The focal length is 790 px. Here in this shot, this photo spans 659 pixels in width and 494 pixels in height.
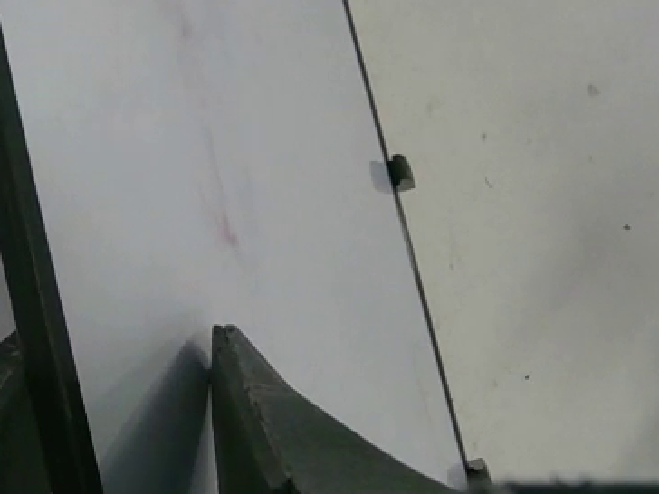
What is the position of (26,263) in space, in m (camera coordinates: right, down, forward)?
(-0.044, 0.002, 0.108)

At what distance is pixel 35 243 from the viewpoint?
0.11 metres

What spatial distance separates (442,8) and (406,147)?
104 mm

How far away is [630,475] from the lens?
52.4cm

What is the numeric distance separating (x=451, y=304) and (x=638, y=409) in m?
0.17

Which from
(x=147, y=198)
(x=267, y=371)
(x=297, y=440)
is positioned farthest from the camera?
(x=147, y=198)

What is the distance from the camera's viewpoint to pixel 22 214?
4.25 inches

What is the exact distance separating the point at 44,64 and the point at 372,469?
0.08 m

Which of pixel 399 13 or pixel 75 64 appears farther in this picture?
pixel 399 13

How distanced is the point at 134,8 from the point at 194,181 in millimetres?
39

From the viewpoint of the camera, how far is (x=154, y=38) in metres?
0.17

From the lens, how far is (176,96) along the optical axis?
16.9cm

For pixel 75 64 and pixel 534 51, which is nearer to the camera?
pixel 75 64

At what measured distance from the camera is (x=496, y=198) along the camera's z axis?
1.620ft

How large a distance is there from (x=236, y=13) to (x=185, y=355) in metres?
0.12

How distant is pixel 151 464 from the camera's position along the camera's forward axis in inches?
4.88

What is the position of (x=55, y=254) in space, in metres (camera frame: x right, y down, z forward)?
(-0.041, 0.001, 0.113)

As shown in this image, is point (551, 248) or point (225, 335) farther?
point (551, 248)

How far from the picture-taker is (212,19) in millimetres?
202

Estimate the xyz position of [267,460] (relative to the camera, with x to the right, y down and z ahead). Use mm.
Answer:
(-7, 23, 84)

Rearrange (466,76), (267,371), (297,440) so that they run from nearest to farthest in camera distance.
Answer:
(297,440) → (267,371) → (466,76)

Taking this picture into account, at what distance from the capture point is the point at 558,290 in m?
0.51

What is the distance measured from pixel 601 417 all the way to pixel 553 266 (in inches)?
3.75
